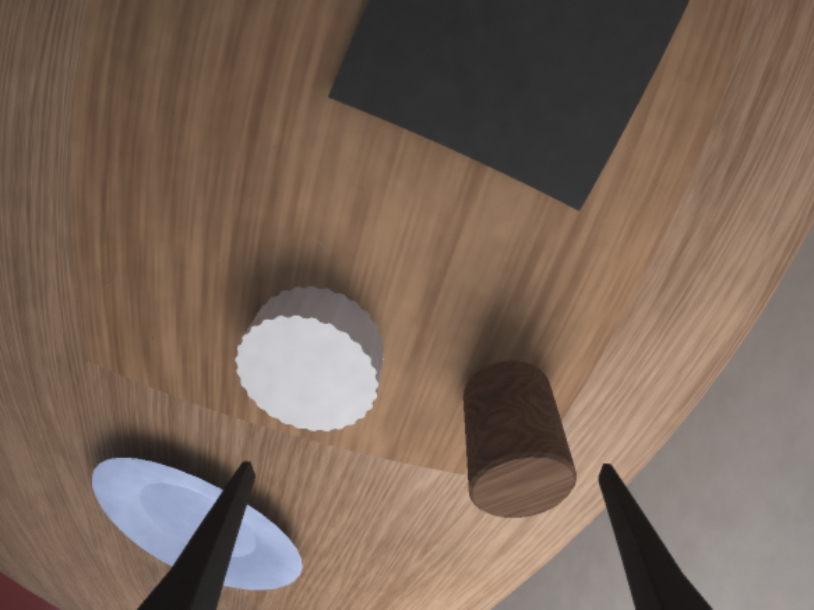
Give the fingertip-relative position of the plate @ (179,514), gripper frame. Left: 179 millimeters; down: 162 millimeters; forward: 79 millimeters.
For a straight-on approach to the tile @ (515,50), what lateral and vertical repositioning does the gripper need first? Right: 29 millimeters; up: 114 millimeters.
The cap @ (312,359): still ahead of the fingertips after they advance 100 millimeters in the direction they face? No.
